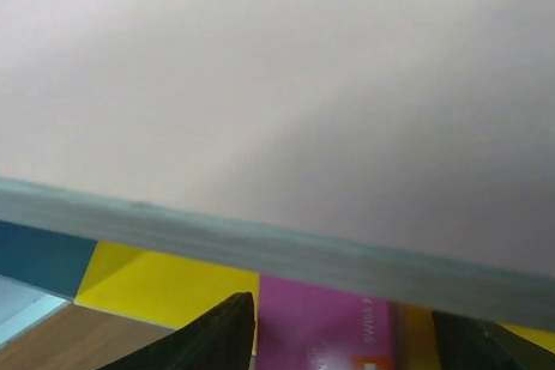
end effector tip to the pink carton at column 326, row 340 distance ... 26 mm.
